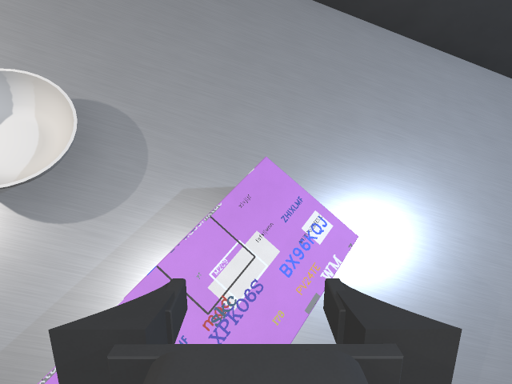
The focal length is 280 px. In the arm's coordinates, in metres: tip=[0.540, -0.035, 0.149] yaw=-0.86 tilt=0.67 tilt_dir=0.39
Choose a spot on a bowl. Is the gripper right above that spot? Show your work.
Bowl: at (32, 126)
Going straight down, the gripper lands at: (226, 300)
Gap right in the picture ≈ -0.211 m
Gap up in the picture ≈ 0.178 m
Picture right, in the arm's axes = (cos(yaw), sin(yaw)) = (cos(-0.86), sin(-0.86)) = (0.652, -0.758)
Picture up, in the arm's axes = (-sin(yaw), cos(yaw)) = (0.758, 0.652)
Move = gap right × picture right + gap up × picture up = -0.211 × (0.652, -0.758) + 0.178 × (0.758, 0.652) = (-0.003, 0.276) m
New position = tip + move = (0.540, -0.035) + (-0.003, 0.276) = (0.537, 0.241) m
Distance to move = √((-0.003)² + 0.276²) = 0.276 m
Lined up (within 0.02 m)? 0.276 ≥ 0.02, so no
